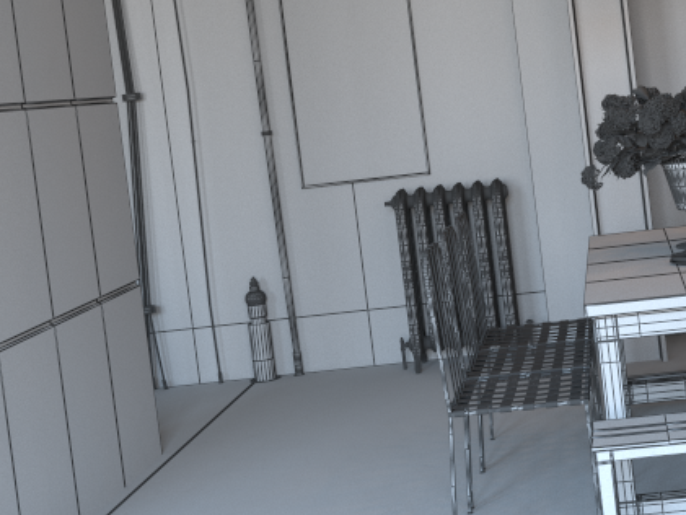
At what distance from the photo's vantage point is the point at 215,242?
8212 mm

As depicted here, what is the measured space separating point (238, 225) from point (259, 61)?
36.5 inches

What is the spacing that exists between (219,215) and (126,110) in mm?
783

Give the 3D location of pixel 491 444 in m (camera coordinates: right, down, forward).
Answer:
(0.62, 0.77, 6.06)

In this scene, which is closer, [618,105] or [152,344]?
[618,105]

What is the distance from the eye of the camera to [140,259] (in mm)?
8231

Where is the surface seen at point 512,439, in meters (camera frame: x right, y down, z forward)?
(0.71, 0.76, 6.08)

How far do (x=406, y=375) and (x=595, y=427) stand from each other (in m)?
3.61

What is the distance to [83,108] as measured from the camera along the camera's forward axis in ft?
20.2

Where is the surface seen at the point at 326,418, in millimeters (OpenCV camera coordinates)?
(-70, 757, 6994)

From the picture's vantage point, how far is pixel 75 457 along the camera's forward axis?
5748mm

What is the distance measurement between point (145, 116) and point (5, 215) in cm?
295

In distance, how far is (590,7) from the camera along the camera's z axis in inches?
278

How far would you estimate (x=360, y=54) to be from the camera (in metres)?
7.92

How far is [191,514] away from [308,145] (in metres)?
2.86

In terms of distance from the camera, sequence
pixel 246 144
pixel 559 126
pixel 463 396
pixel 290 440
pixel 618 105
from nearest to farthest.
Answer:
1. pixel 463 396
2. pixel 618 105
3. pixel 290 440
4. pixel 559 126
5. pixel 246 144

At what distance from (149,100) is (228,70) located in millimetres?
481

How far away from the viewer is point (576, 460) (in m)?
5.62

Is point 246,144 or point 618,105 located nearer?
point 618,105

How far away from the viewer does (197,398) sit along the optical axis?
7909mm

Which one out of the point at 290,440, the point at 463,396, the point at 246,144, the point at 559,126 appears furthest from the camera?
the point at 246,144

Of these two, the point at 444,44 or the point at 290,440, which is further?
the point at 444,44

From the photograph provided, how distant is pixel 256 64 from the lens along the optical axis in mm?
7963
